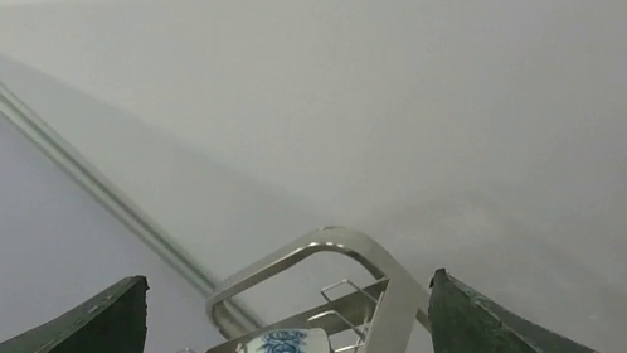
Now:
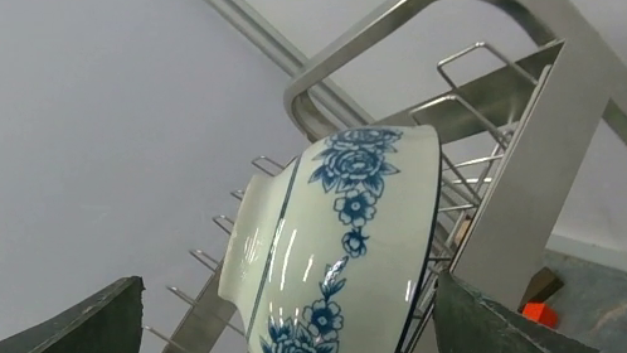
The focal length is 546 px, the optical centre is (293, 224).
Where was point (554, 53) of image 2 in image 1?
[385, 285]
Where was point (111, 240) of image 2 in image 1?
out of view
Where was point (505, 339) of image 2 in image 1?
on the gripper
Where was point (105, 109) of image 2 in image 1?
[13, 310]
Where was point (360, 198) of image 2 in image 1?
out of view
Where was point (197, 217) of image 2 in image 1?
out of view
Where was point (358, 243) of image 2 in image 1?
out of view
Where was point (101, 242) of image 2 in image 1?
out of view
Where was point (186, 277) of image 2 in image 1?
out of view
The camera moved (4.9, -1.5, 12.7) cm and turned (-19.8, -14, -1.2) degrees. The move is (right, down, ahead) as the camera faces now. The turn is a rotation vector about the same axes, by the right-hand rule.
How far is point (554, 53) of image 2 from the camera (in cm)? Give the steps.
Same point in image 1: (385, 285)
Lens distortion: small
With the camera's turn undone = (385, 285) rotated by (19.8, 14, 1.2) degrees = (537, 94)
Shift in y = 94 - 53 = 41 px
Pixels from centre = 94 - 224 = -130 px
Depth = (focal length * move down - pixels from centre * move ahead) / shift = (546 * (-1.5) - (-130) * 12.7) / 41 = (-819 - (-1651)) / 41 = 832 / 41 = 20.3 cm
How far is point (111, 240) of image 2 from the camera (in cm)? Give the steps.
Same point in image 1: out of view, so can't triangulate
Estimated depth ≈ 75.6 cm
